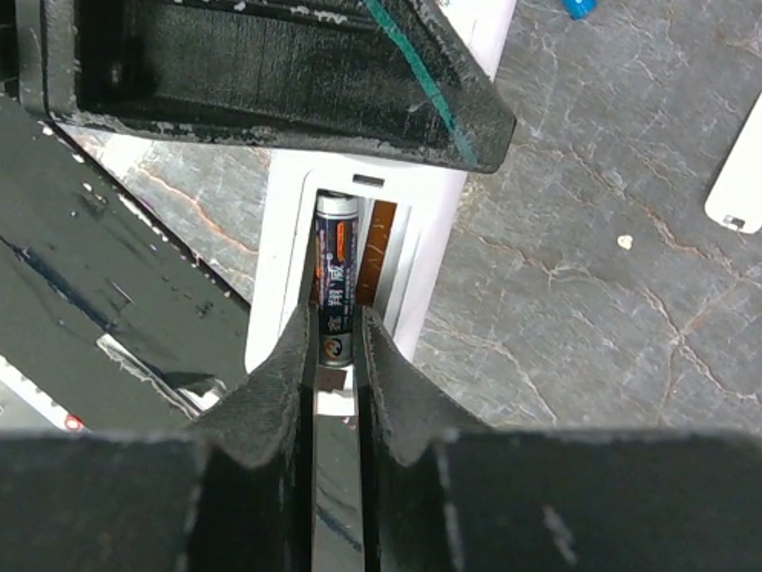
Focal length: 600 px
Distance from the fingertips to the battery @ (336, 259): 20 millimetres.
